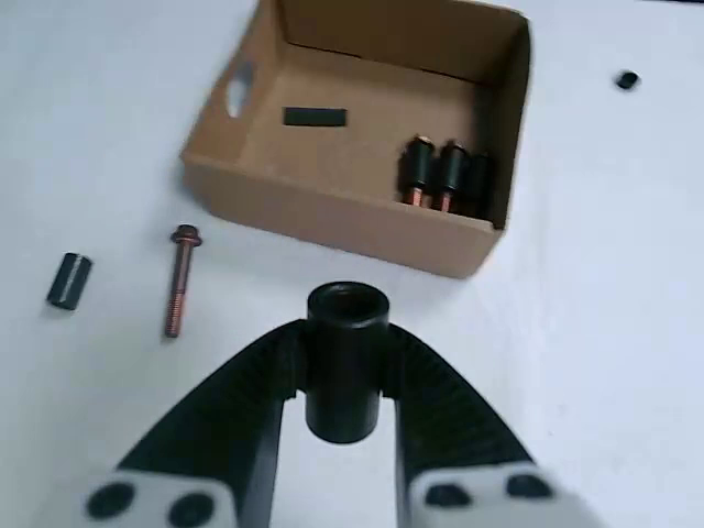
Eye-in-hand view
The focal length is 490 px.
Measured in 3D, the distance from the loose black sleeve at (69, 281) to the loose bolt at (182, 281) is 68 mm.
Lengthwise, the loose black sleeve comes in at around 37 mm.
